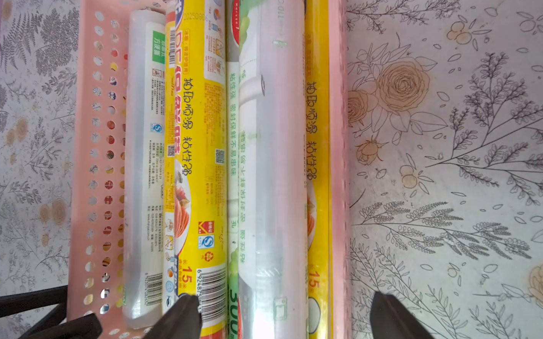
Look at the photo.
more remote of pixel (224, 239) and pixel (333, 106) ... Pixel (224, 239)
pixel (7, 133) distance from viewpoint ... 50.9 cm
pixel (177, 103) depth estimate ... 20.8 cm
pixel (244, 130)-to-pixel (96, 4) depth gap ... 9.3 cm
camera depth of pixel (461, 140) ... 18.4 cm
